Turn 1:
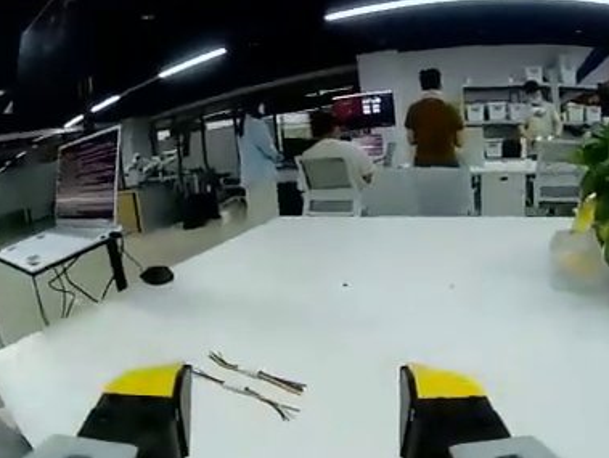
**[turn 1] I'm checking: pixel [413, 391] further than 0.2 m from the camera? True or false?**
False.

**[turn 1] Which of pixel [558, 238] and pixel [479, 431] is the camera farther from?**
Pixel [558, 238].

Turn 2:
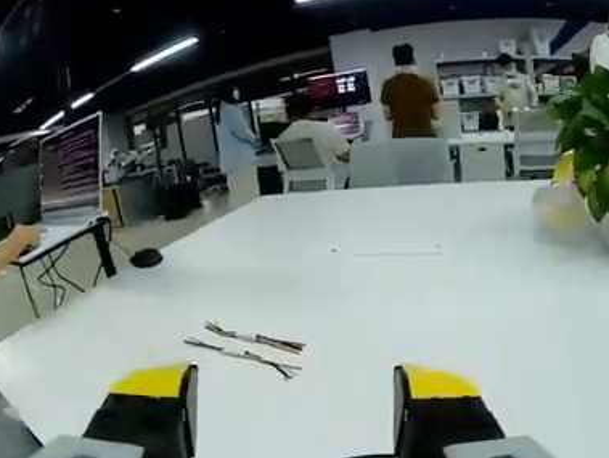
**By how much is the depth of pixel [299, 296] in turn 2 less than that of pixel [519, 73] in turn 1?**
3.458 m.

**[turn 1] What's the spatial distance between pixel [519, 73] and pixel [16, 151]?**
8.116 m.

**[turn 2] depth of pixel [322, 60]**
5.279 m.

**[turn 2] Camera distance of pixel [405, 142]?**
1.355 m.

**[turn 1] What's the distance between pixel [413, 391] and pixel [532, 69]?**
5.660 m.

